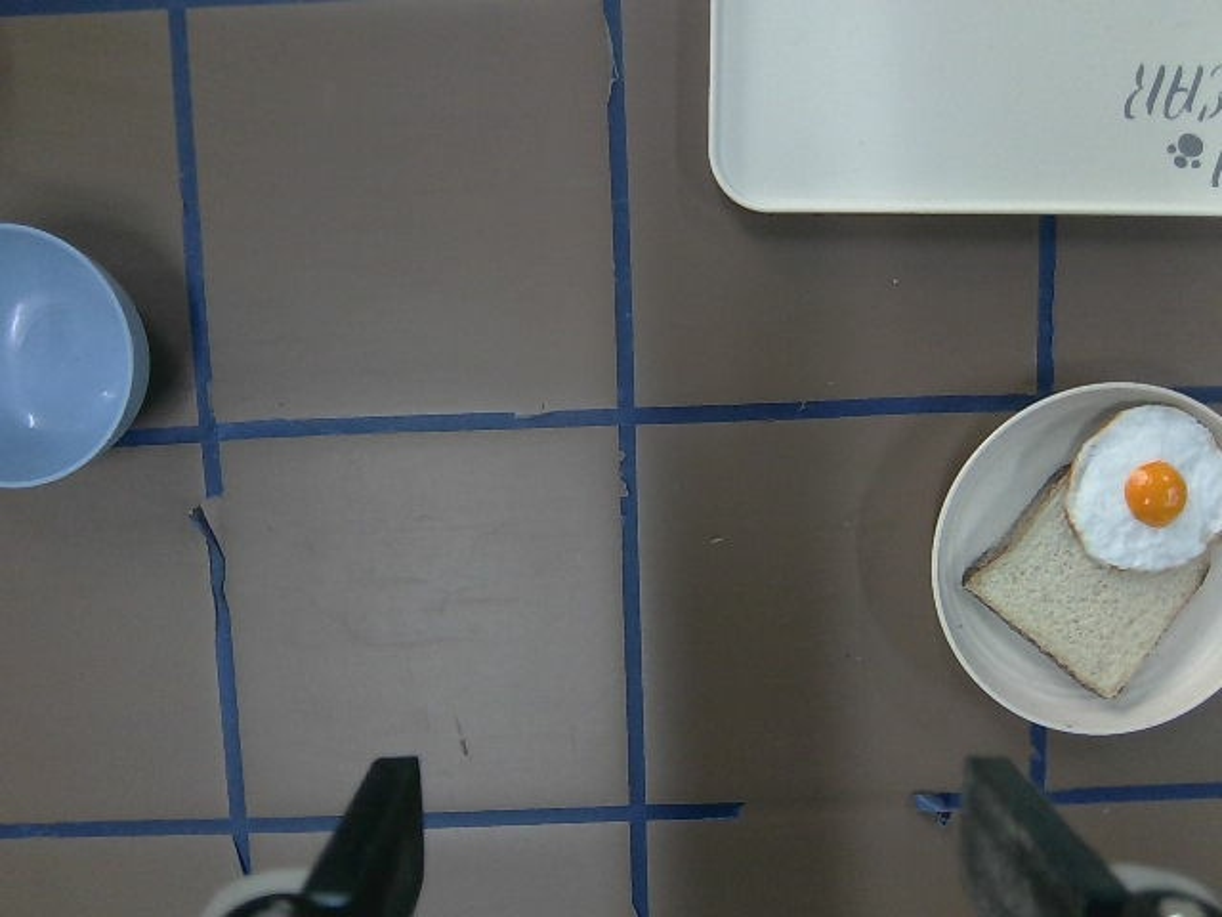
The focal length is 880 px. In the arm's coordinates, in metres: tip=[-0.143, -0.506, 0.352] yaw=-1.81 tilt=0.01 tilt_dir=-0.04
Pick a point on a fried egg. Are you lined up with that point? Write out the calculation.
Fried egg: at (1142, 501)
Going straight down, the gripper lands at: (639, 503)
Error right in the picture ≈ 0.274 m
Error up in the picture ≈ 0.003 m
Picture right, in the arm's axes = (cos(yaw), sin(yaw)) = (cos(-1.81), sin(-1.81)) = (-0.237, -0.972)
Picture up, in the arm's axes = (-sin(yaw), cos(yaw)) = (0.972, -0.237)
Move = error right × picture right + error up × picture up = 0.274 × (-0.237, -0.972) + 0.003 × (0.972, -0.237) = (-0.062, -0.267) m
New position = tip + move = (-0.143, -0.506) + (-0.062, -0.267) = (-0.205, -0.773) m
Length of the move = √((-0.062)² + (-0.267)²) = 0.274 m
Lined up (within 0.02 m)? 0.274 ≥ 0.02, so no
